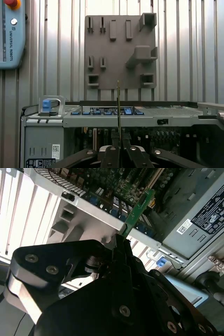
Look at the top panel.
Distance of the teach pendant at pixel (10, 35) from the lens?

36.4 cm.

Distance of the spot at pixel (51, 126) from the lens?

23.7 cm.

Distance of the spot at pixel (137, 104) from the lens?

39.3 cm.

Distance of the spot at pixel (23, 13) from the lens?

37.0 cm.

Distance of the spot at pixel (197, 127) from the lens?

38.7 cm.

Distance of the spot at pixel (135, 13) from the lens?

41.8 cm.

